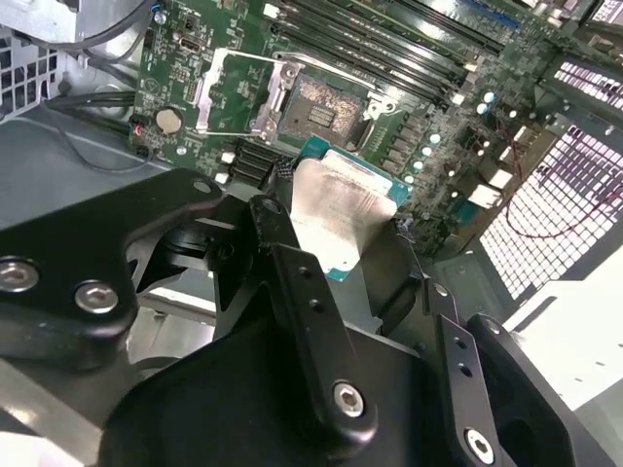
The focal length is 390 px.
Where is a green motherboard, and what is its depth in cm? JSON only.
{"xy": [419, 87], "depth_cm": 29.6}
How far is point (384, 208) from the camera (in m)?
0.148
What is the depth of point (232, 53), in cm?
28.4
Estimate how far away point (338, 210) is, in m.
0.148
